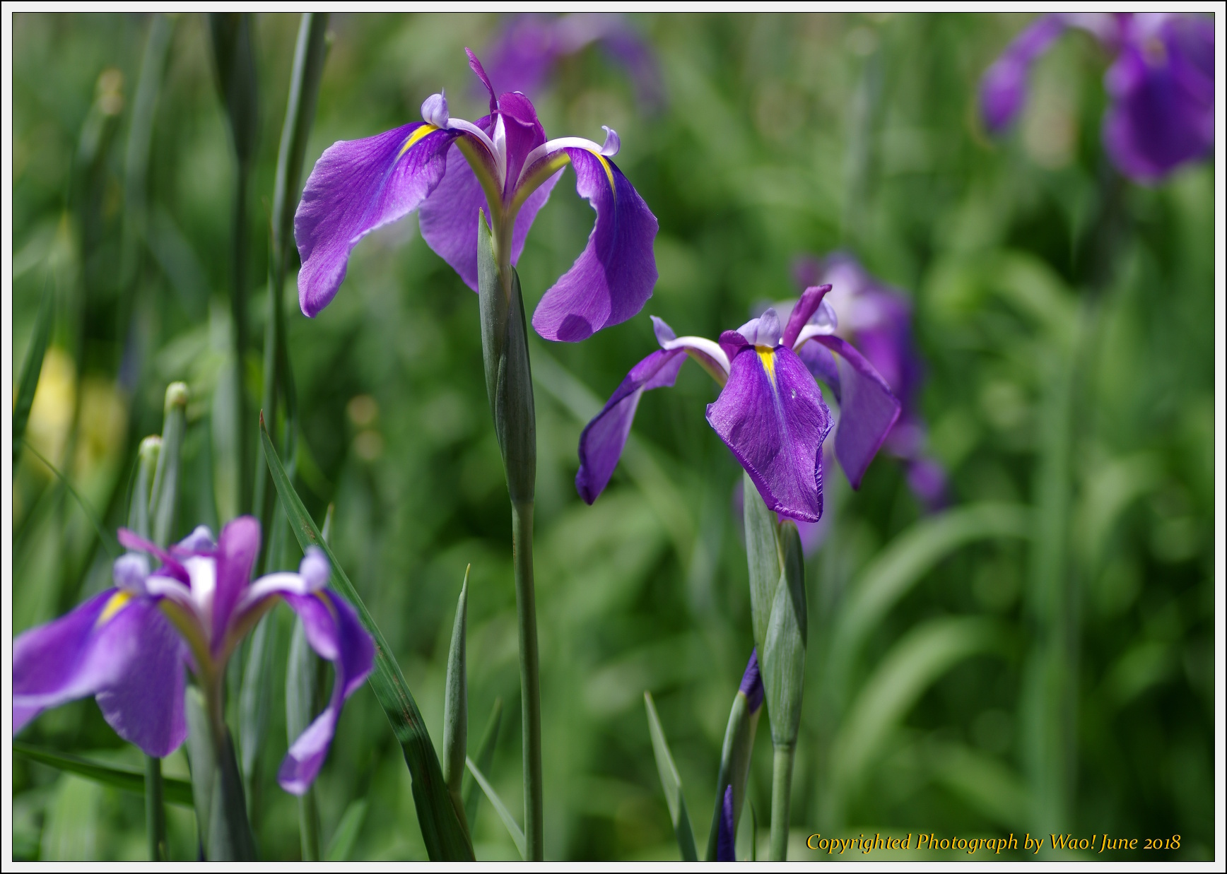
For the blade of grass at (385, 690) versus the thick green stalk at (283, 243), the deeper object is the thick green stalk.
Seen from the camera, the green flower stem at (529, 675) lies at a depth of 354 mm.
